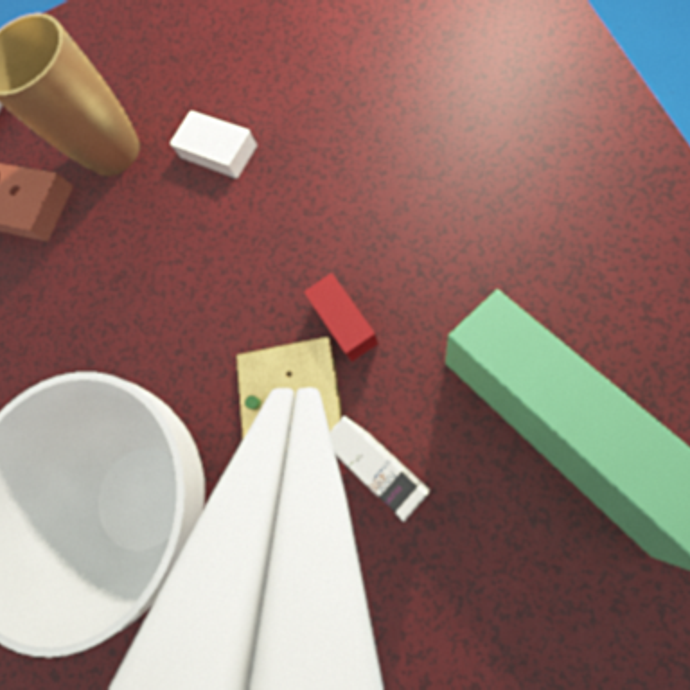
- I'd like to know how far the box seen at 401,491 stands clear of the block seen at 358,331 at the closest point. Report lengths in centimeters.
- about 5.2 cm
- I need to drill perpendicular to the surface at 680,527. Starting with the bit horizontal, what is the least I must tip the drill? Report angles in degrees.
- about 89 degrees
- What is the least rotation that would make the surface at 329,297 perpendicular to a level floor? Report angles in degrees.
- about 90 degrees
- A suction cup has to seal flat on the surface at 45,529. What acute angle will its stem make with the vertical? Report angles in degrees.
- about 58 degrees
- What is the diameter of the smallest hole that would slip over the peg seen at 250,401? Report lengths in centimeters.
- about 1.0 cm
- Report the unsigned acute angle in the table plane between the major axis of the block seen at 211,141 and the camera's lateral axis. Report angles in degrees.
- about 28 degrees
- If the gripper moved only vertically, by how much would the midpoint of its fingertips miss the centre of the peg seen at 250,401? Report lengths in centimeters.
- about 8.7 cm
